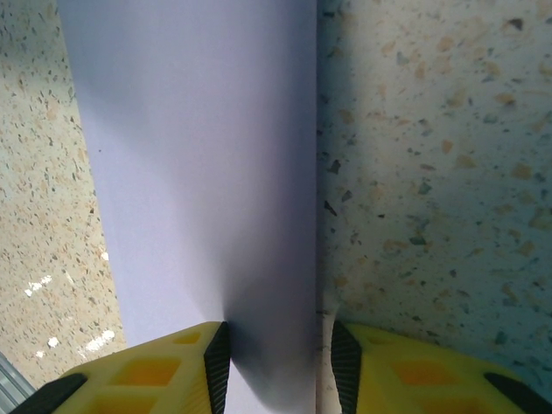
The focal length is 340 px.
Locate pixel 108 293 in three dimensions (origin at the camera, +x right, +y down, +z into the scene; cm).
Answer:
(-7.3, 3.8, 14.7)

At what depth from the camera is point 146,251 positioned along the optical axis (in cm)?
11.8

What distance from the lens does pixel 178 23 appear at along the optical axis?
8.3cm

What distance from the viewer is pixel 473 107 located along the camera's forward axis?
62mm

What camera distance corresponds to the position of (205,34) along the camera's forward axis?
0.079 m

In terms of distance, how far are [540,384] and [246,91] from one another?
0.088 metres

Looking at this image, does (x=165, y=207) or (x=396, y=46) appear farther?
(x=165, y=207)

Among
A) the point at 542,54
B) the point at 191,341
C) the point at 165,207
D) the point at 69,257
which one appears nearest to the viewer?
the point at 542,54

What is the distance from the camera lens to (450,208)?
0.226 feet

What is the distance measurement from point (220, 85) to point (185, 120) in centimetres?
1.5

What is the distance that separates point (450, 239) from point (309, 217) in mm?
31

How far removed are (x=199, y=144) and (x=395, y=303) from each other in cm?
6.3

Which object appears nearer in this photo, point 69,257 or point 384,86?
point 384,86

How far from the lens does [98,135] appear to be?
117mm

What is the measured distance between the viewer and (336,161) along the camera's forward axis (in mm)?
78

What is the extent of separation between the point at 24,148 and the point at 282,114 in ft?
0.436

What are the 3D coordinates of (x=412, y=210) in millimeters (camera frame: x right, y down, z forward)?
(29, 1, 73)

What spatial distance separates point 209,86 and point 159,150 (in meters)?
0.027

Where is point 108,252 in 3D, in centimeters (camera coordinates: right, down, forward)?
(-6.8, 1.9, 13.8)

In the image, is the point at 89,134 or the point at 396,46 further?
the point at 89,134

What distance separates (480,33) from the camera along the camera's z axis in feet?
0.192

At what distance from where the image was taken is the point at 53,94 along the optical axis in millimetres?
127

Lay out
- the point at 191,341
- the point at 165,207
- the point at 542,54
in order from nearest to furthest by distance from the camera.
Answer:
the point at 542,54
the point at 191,341
the point at 165,207
